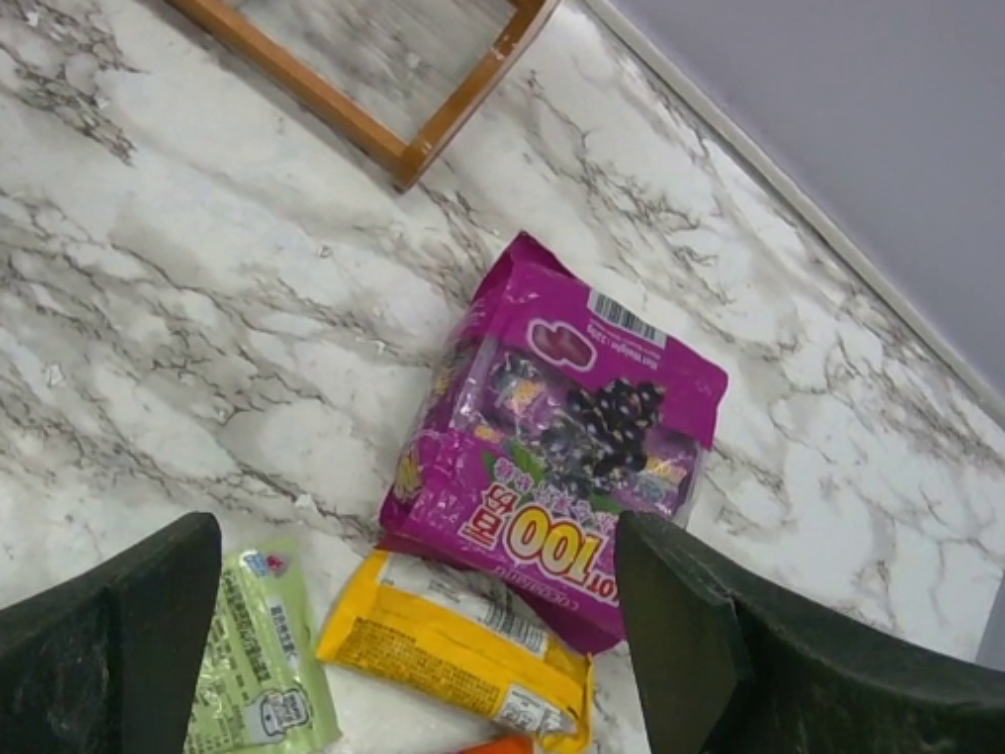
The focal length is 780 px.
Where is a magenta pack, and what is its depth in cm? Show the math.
Location: (570, 416)
Edges: (434, 385), (682, 504)
Apparent size = √((682 - 434)² + (504 - 385)²) = 275 px
Physical size ≈ 12.8 cm
Depth = focal length × physical size / apparent size = 780 × 12.8 / 275 = 36.3 cm
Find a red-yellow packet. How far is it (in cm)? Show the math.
Location: (442, 632)
Edges: (343, 594), (591, 694)
Apparent size = √((591 - 343)² + (694 - 594)²) = 267 px
Physical size ≈ 12.1 cm
Depth = focal length × physical size / apparent size = 780 × 12.1 / 267 = 35.3 cm
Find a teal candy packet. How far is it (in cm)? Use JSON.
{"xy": [262, 711], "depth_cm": 31.6}
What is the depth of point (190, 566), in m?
0.130
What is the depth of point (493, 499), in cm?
33.6
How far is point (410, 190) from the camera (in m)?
0.439
